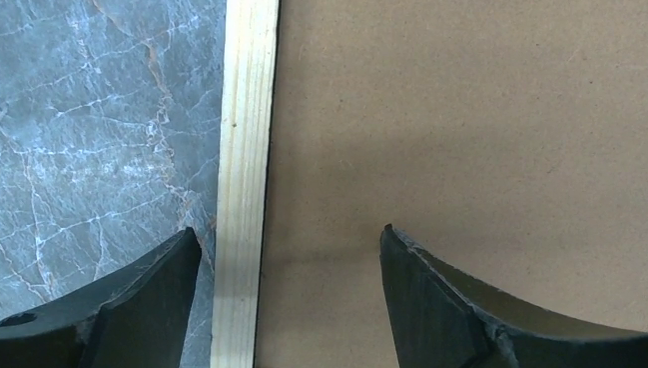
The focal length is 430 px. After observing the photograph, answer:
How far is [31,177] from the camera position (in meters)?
0.143

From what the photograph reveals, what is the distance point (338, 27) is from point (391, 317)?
0.092 m

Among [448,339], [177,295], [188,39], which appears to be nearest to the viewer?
[448,339]

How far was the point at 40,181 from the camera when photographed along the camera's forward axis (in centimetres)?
14.4

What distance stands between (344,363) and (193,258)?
0.260ft

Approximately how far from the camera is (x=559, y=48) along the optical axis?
14.9 centimetres

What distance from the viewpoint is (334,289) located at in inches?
6.51

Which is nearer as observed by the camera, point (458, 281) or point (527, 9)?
point (458, 281)

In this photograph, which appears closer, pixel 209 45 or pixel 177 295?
pixel 177 295

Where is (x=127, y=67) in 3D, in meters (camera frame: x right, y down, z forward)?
(-0.065, -0.038, 0.138)

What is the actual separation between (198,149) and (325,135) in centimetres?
4.5

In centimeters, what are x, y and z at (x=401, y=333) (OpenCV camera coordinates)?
(2.1, 4.2, 12.1)

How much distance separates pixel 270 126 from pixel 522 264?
0.110m

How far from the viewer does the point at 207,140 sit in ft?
0.485

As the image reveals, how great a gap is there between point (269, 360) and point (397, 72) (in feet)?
0.394

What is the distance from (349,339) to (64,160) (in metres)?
0.126

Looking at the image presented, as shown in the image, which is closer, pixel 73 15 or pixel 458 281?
pixel 458 281

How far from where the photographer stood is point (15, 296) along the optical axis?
15.3cm

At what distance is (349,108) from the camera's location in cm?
14.7

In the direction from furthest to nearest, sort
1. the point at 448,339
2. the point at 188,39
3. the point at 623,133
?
the point at 623,133 > the point at 188,39 > the point at 448,339

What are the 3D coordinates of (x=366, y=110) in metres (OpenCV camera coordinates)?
(0.014, -0.025, 0.148)

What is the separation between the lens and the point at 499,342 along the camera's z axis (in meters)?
0.066

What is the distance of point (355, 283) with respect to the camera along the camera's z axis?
166 mm
